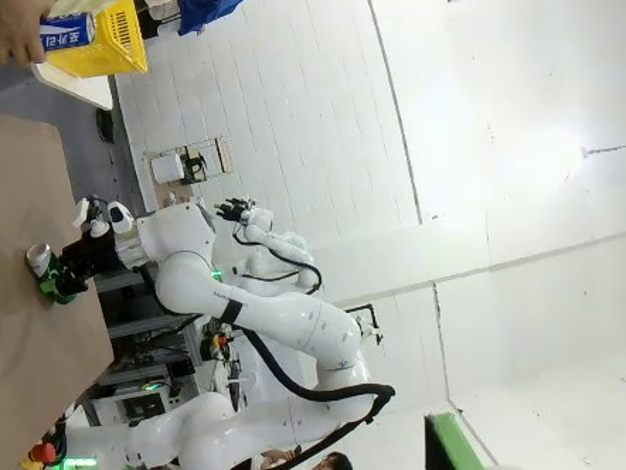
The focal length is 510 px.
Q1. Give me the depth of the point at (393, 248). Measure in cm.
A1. 448.6 centimetres

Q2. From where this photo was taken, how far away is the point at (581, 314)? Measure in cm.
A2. 457.9 centimetres

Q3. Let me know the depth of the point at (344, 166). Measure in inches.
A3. 173.2 inches

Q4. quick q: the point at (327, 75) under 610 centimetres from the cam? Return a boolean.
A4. true

